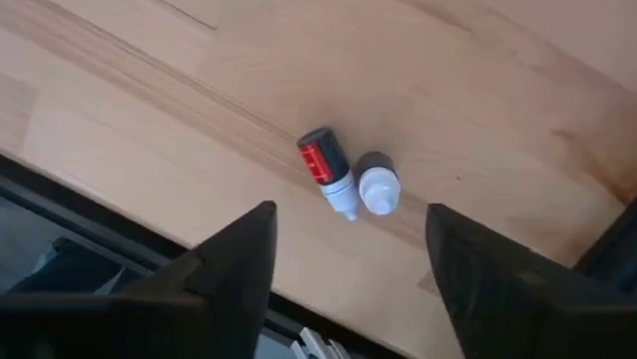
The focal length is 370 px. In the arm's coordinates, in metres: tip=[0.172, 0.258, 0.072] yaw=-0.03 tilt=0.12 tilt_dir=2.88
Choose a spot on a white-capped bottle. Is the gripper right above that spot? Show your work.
White-capped bottle: at (378, 185)
Spot straight below the gripper: (362, 135)
Gap right in the picture ≈ 0.008 m
Gap up in the picture ≈ -0.015 m
Picture right, in the arm's axes = (cos(yaw), sin(yaw)) = (cos(-0.03), sin(-0.03)) = (1.000, -0.030)
Picture up, in the arm's axes = (-sin(yaw), cos(yaw)) = (0.030, 1.000)
Move = gap right * picture right + gap up * picture up = 0.008 * (1.000, -0.030) + (-0.015) * (0.030, 1.000) = (0.008, -0.015) m
Goal = tip + move = (0.172, 0.258) + (0.008, -0.015) = (0.180, 0.243) m
Length of the move = sqrt(0.008^2 + (-0.015)^2) = 0.017 m
Lined up (within 0.02 m)? 0.017 < 0.02, so yes
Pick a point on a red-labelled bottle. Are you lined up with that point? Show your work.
Red-labelled bottle: at (325, 168)
Spot straight below the gripper: (362, 135)
Gap right in the picture ≈ -0.017 m
Gap up in the picture ≈ -0.013 m
Picture right, in the arm's axes = (cos(yaw), sin(yaw)) = (cos(-0.03), sin(-0.03)) = (1.000, -0.030)
Picture up, in the arm's axes = (-sin(yaw), cos(yaw)) = (0.030, 1.000)
Move = gap right * picture right + gap up * picture up = -0.017 * (1.000, -0.030) + (-0.013) * (0.030, 1.000) = (-0.017, -0.012) m
Goal = tip + move = (0.172, 0.258) + (-0.017, -0.012) = (0.155, 0.246) m
Length of the move = sqrt((-0.017)^2 + (-0.012)^2) = 0.021 m
Lined up (within 0.02 m)? 0.021 >= 0.02, so no
